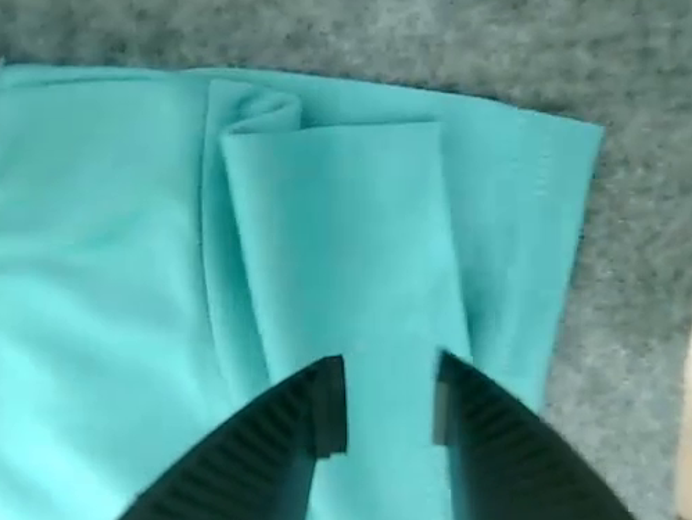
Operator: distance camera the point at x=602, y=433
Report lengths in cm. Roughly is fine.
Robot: Maybe 17cm.
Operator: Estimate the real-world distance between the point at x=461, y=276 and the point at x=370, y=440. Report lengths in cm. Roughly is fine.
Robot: I'd say 5cm.
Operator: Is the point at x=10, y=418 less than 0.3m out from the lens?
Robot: yes
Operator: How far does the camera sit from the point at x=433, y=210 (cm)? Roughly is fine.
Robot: I'd say 15cm.
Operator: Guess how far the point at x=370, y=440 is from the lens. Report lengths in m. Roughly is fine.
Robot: Its depth is about 0.16m.
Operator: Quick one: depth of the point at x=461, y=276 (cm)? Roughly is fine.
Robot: Around 16cm.
